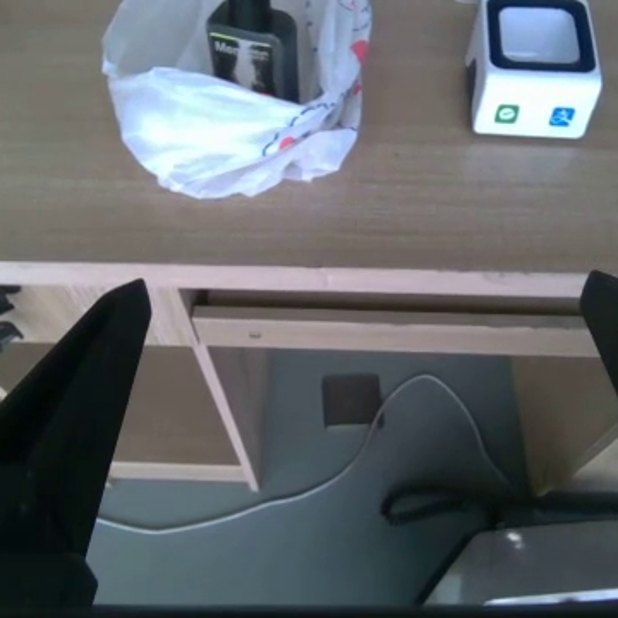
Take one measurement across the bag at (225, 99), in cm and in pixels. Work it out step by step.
Physical size ≈ 19.7 cm
Edges: (112, 99), (361, 99)
Size in pixels = 361 - 112 = 249 px
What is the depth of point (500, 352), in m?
0.54
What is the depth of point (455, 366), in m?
1.15
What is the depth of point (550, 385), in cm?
93.4
